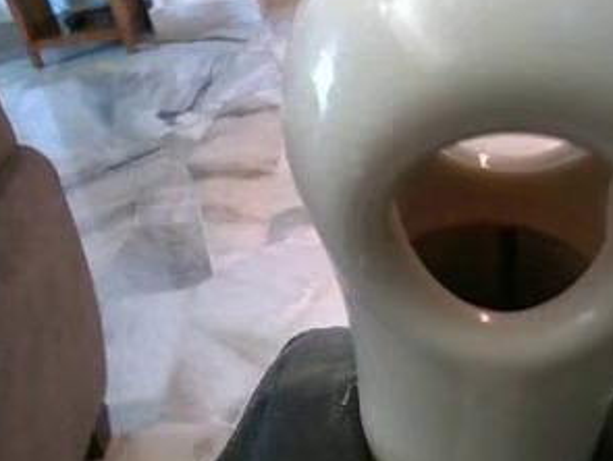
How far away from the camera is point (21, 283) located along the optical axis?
0.900 m

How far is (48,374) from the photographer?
92.3 centimetres

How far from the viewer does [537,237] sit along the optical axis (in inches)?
2.52

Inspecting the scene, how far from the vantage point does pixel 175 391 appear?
1232 millimetres

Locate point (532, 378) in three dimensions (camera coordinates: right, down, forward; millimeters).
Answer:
(16, 10, 58)

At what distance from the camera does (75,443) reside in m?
0.978

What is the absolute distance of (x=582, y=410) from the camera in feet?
0.200

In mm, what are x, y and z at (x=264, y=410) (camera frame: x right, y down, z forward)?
(-4, 16, 77)

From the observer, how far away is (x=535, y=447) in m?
0.062

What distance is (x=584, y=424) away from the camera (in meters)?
0.062

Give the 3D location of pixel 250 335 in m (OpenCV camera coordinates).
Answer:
(-0.083, 0.162, 1.308)

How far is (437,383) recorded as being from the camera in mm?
60
